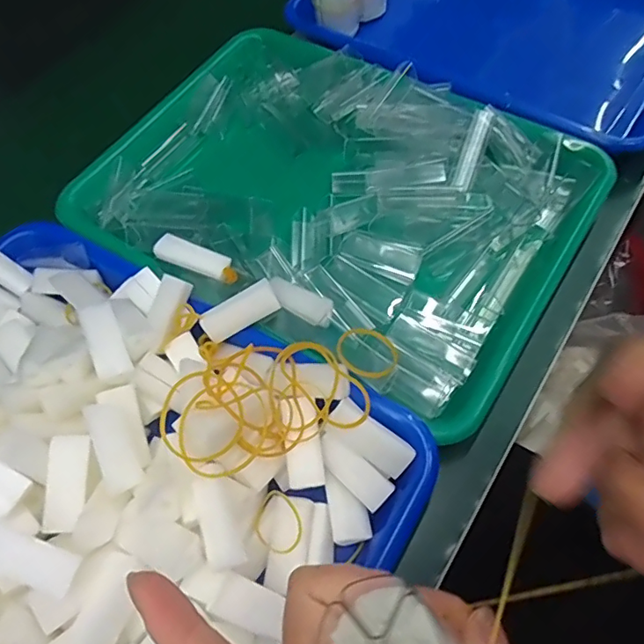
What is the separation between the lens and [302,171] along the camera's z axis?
1.321ft

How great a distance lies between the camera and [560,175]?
359mm

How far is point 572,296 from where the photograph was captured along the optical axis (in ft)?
1.119

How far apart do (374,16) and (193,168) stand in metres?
0.232

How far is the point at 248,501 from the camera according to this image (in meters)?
0.258

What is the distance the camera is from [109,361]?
28.0 centimetres

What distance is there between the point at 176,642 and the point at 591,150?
1.226 feet

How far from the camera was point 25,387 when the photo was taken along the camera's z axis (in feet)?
0.873

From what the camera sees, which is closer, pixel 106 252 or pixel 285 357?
pixel 285 357

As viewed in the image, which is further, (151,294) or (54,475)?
(151,294)

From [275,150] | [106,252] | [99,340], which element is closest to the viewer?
[99,340]

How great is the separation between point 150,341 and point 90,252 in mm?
102

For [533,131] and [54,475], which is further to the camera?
[533,131]

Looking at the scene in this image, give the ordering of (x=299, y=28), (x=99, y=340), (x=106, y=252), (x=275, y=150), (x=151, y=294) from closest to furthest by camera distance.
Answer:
1. (x=99, y=340)
2. (x=151, y=294)
3. (x=106, y=252)
4. (x=275, y=150)
5. (x=299, y=28)

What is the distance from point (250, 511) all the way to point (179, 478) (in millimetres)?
38

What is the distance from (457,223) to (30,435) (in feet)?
0.923

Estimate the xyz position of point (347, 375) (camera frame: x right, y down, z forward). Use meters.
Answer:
(0.014, 0.028, 0.278)

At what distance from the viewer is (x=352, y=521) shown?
0.265 meters

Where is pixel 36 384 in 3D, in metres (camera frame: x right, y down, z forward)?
(-0.146, 0.032, 0.266)

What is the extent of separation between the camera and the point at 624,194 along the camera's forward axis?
37.7 cm

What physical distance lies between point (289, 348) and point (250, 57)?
11.39 inches

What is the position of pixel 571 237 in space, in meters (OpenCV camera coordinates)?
(0.167, -0.056, 0.348)

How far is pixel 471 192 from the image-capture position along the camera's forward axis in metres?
0.360
